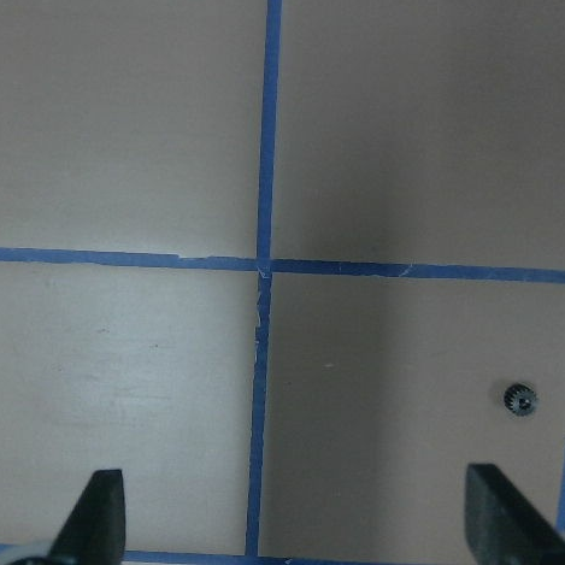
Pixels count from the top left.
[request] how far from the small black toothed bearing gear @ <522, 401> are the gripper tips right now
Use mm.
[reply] 321 mm
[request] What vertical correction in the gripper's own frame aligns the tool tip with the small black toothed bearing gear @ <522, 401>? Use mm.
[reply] down by 63 mm
